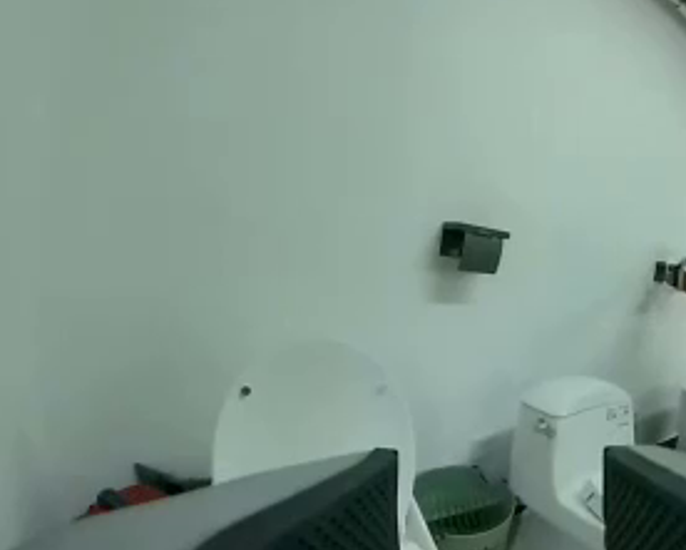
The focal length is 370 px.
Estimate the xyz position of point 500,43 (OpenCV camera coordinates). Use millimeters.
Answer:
(476, -809, 1090)

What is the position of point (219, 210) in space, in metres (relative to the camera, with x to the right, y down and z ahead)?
(-0.306, -0.154, 0.980)

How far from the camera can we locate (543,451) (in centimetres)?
88.3

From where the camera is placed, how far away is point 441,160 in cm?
108.6

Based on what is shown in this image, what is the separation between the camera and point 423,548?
65.4cm

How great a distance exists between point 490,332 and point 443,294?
22.6 centimetres

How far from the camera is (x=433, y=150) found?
1.075 m

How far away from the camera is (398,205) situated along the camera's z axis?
107.0 centimetres

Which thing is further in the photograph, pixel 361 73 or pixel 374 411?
pixel 361 73

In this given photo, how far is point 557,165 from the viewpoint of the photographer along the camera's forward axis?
3.871 ft

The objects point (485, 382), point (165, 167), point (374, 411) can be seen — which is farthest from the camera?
point (485, 382)

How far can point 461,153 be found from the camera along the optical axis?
1.094 metres

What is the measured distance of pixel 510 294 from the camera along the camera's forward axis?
1175 millimetres

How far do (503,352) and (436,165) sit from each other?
2.188 ft

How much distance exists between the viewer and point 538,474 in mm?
892

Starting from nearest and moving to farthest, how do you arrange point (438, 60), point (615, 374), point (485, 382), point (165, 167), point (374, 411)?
point (374, 411) < point (165, 167) < point (438, 60) < point (485, 382) < point (615, 374)

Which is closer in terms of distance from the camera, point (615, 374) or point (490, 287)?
point (490, 287)

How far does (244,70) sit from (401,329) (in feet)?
2.672

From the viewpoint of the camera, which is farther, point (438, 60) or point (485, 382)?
point (485, 382)

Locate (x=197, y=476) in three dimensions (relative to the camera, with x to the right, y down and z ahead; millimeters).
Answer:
(-420, 523, 1009)

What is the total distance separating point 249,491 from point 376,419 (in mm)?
712

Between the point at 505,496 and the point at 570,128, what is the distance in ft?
4.431

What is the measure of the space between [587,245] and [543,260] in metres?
0.250
